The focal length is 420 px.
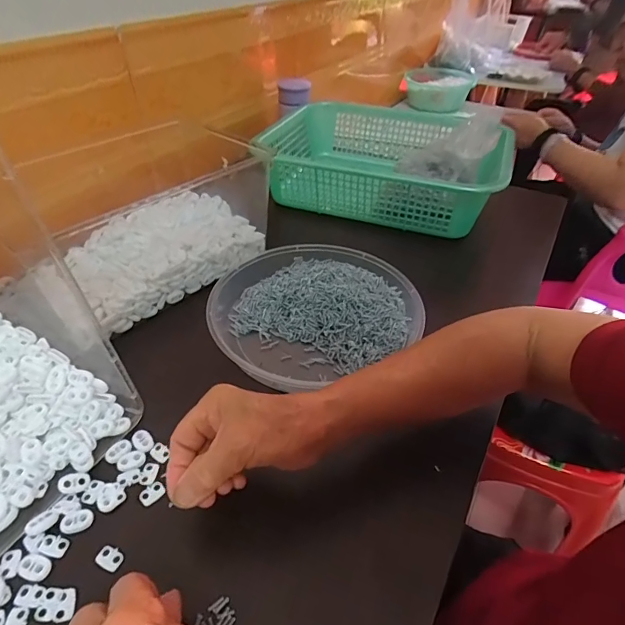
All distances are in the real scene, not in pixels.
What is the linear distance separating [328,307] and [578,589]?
31.9 centimetres

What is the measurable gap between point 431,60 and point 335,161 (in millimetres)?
1176

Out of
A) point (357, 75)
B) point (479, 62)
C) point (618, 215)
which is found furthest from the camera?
point (479, 62)

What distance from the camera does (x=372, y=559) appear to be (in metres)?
0.313

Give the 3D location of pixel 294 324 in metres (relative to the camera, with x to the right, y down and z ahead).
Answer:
(-0.021, 0.014, 0.479)

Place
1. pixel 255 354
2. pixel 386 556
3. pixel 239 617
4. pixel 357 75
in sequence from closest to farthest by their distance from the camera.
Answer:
pixel 239 617 < pixel 386 556 < pixel 255 354 < pixel 357 75

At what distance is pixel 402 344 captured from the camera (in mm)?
458

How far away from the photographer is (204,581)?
0.957 ft

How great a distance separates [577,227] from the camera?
4.091 feet

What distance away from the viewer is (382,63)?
59.08 inches

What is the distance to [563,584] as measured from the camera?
267 millimetres

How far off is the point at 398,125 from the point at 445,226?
280 millimetres

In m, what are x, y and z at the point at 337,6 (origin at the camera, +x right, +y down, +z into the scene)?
(0.062, -0.762, 1.045)

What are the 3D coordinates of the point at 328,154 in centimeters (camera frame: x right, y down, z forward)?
(3.2, -32.3, 86.0)

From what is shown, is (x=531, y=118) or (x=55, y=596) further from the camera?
(x=531, y=118)

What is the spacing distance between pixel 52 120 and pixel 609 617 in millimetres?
742

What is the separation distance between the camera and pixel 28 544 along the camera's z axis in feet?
1.008

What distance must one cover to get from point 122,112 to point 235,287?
321 millimetres

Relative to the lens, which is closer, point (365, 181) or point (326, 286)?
point (326, 286)

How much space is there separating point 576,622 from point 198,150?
711 millimetres

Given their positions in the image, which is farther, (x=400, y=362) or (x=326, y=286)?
(x=326, y=286)

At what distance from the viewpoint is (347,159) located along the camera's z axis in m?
0.858

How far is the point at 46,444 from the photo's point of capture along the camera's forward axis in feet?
1.130
